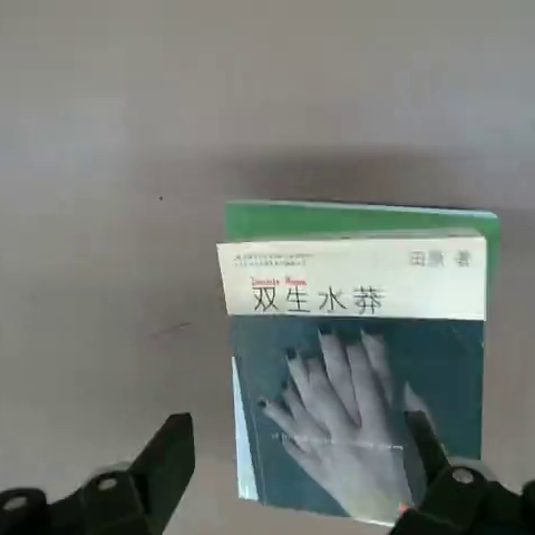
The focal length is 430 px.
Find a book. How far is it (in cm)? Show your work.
Location: (386, 279)
Edges: (234, 356), (482, 370)
Span in the image = sqrt((482 - 234)^2 + (370 - 356)^2) = 248 px
Physical span ≈ 16.4 cm
Depth = focal length * physical span / span in the image = 430 * 16.4 / 248 = 28.4 cm
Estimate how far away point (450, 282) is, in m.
0.25
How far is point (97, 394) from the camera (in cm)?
40.2
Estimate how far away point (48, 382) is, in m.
0.41
